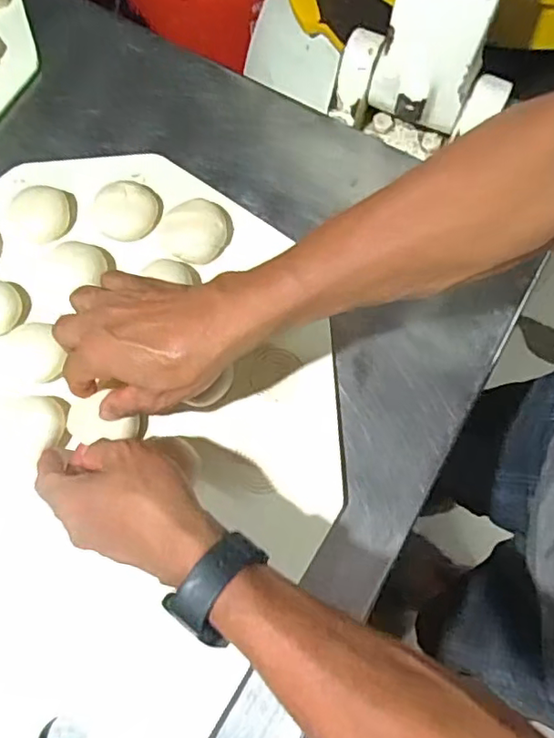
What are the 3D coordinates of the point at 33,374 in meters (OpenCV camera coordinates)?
(-0.193, 0.005, 0.454)

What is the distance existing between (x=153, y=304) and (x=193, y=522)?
13.8cm

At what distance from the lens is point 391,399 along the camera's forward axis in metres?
0.454

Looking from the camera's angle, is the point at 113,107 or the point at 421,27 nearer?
the point at 421,27

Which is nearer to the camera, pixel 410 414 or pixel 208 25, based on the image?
pixel 410 414

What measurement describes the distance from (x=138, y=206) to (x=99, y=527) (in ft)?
0.880

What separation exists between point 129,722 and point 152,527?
0.173 metres

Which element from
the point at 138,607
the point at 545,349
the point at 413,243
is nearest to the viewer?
the point at 413,243

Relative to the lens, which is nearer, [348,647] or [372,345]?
[348,647]

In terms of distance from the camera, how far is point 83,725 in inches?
15.53

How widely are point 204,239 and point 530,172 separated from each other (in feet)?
0.851

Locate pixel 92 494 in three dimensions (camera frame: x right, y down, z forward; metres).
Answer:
(-0.109, 0.074, 0.339)

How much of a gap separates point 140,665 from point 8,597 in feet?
0.350

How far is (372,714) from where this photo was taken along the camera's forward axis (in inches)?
9.89

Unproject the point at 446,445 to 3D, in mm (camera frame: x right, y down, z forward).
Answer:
(132, 60, 447)

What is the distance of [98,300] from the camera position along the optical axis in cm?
38.6

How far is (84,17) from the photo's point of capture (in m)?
0.548

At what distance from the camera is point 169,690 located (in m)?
0.403

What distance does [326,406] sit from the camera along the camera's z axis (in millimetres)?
445

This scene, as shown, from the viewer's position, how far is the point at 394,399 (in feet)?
1.488

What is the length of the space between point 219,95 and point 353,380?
30.4 cm

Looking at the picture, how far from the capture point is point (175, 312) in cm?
35.6

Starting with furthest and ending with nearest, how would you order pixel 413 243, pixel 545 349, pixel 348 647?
pixel 545 349 > pixel 413 243 > pixel 348 647
